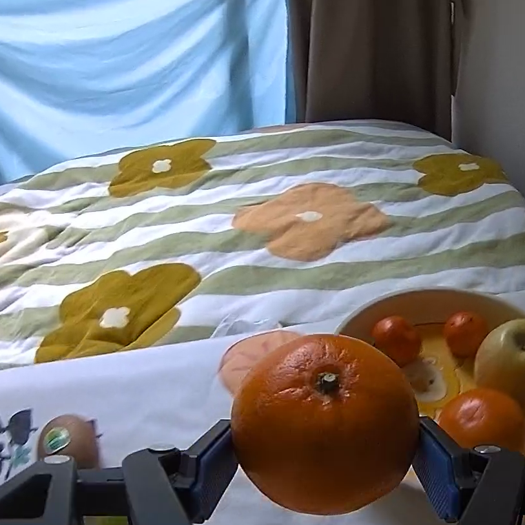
1. If the robot kept only the left half of the image, would the yellow-green apple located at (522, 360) still be visible?
no
2. To crop this photo so the yellow-green apple stays in but the orange located at (325, 421) is cut off, which side should I trim from, left or right?
left
3. If you moved straight from the lens to each object at the same pace, which trip, to the orange located at (325, 421) or the yellow-green apple, would be slower?
the yellow-green apple
4. Would a camera move just long enough to touch the orange located at (325, 421) be too short to touch the yellow-green apple?
yes
